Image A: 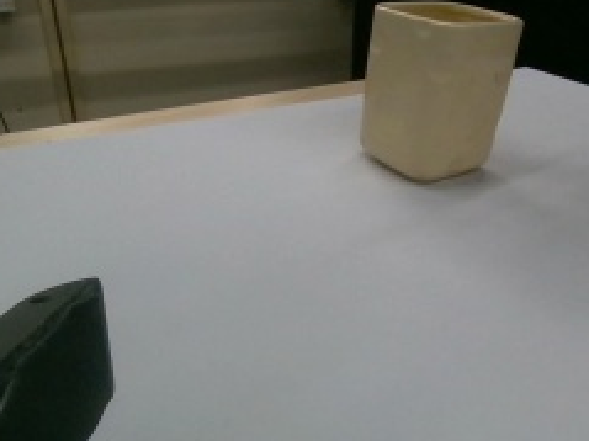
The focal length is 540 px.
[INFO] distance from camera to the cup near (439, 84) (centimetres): 34.1
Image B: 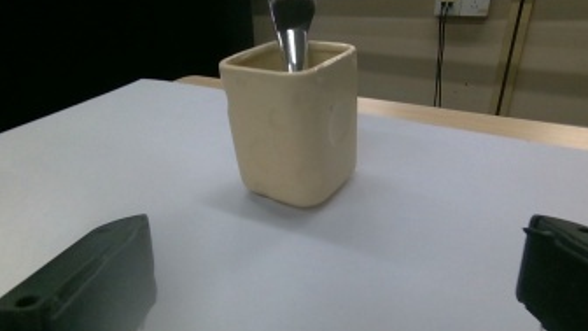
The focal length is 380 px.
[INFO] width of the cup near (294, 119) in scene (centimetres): 9.6
